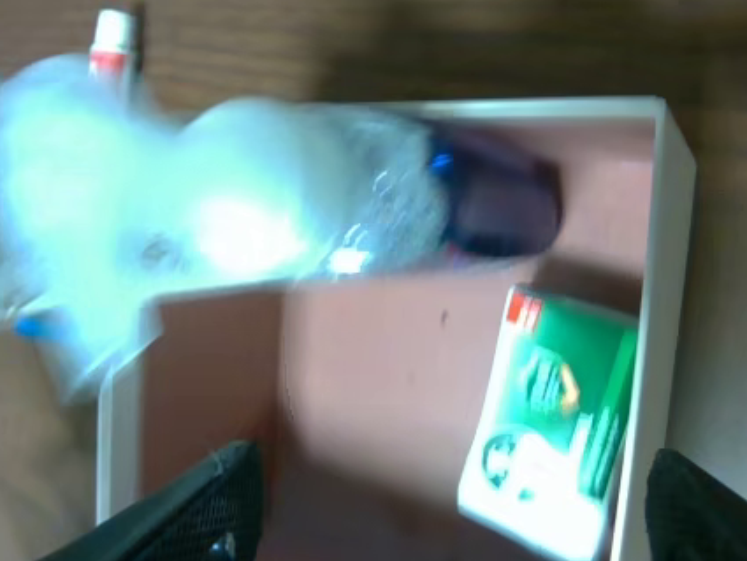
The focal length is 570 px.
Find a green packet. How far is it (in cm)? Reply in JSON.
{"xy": [542, 465], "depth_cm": 19.9}
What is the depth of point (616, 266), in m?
0.212
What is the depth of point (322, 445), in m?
0.281
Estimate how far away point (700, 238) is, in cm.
20.0
